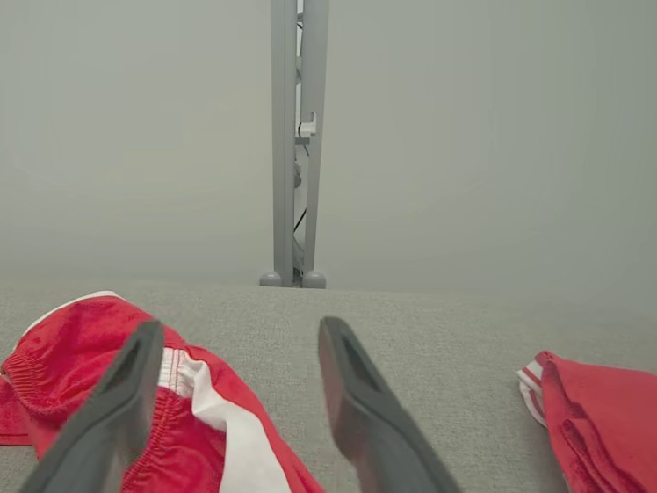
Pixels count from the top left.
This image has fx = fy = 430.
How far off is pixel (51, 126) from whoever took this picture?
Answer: 63.0 cm
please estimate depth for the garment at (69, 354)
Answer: 25.9 cm
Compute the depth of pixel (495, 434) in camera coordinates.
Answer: 28.5 cm
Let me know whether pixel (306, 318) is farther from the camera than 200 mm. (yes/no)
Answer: yes
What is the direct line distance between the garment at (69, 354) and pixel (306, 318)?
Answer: 20.7 cm
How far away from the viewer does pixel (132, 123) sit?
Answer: 63.9 cm
